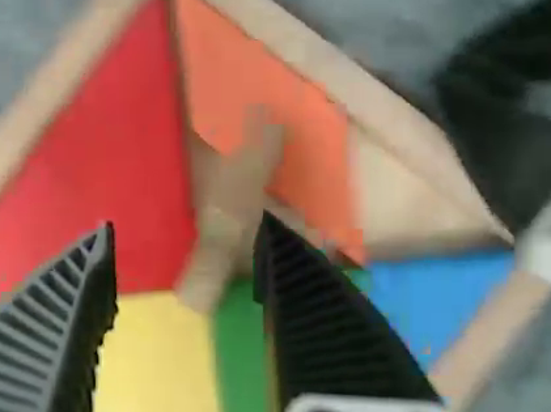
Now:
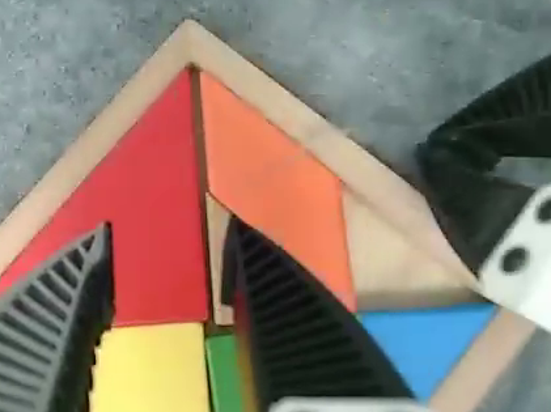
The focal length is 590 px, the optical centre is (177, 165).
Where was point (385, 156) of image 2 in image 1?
[391, 77]
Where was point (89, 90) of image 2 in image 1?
[48, 12]
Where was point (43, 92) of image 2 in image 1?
out of view
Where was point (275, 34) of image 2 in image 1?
out of view
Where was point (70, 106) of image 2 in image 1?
[27, 32]
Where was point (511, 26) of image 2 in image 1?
out of view
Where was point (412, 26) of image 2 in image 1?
out of view
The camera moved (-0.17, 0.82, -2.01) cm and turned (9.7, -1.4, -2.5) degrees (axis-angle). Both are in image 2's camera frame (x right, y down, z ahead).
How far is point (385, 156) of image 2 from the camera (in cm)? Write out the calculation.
Match in image 1: (391, 77)
Lens distortion: small
Without the rotation = (391, 77) rotated by (-9.7, 1.4, 2.5) degrees = (407, 187)
Parallax in y = 187 - 156 = 31 px
Pixels from centre = 187 - 165 = 22 px
Depth = (focal length × move down - pixels from centre × move ahead) / parallax = (590 × 0.82 - 22 × (-2.01)) / 31 = (483.8 - (-44.22)) / 31 = 528.02 / 31 = 17.0 cm
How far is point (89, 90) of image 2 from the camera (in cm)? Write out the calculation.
Match in image 1: (48, 12)
Lens distortion: small
Without the rotation = (48, 12) rotated by (-9.7, 1.4, 2.5) degrees = (71, 111)
Parallax in y = 111 - 90 = 21 px
Pixels from centre = 111 - 165 = -54 px
Depth = (focal length × move down - pixels from centre × move ahead) / parallax = (590 × 0.82 - (-54) × (-2.01)) / 21 = (483.8 - 108.54) / 21 = 375.26 / 21 = 17.9 cm
